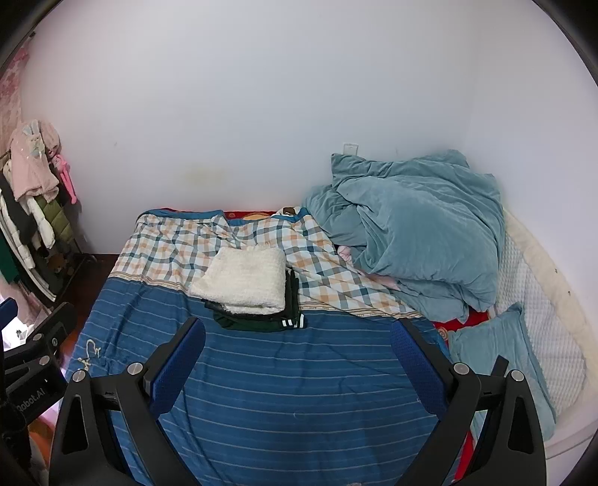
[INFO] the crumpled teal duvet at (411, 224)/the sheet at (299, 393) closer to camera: the sheet
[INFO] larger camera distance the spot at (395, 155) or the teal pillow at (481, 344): the spot at (395, 155)
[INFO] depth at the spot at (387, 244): 73.7 cm
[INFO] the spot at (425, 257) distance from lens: 65.5 cm
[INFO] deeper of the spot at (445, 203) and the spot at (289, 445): the spot at (445, 203)
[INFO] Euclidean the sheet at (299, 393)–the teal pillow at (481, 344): 66.8 cm
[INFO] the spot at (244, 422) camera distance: 48.8 cm
